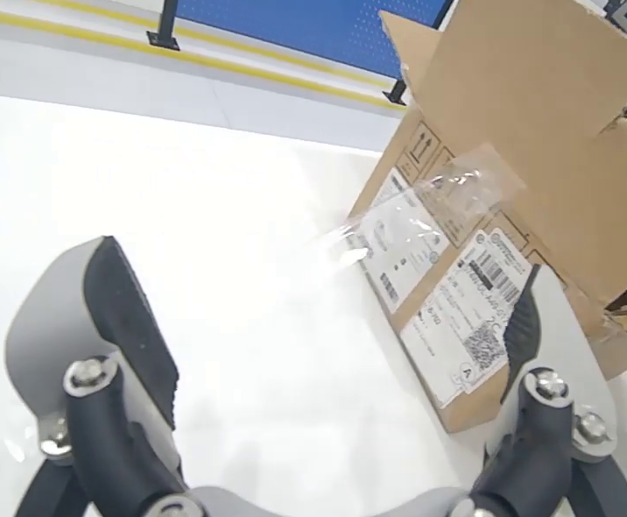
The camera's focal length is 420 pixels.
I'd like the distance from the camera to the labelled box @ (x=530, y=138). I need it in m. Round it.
0.26

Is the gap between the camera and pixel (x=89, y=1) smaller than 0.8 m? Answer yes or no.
no

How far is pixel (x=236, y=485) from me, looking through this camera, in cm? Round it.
25

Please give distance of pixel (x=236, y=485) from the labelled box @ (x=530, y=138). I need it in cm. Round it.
28

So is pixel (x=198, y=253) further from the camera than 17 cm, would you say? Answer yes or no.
yes

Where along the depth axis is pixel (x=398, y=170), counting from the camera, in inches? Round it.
15

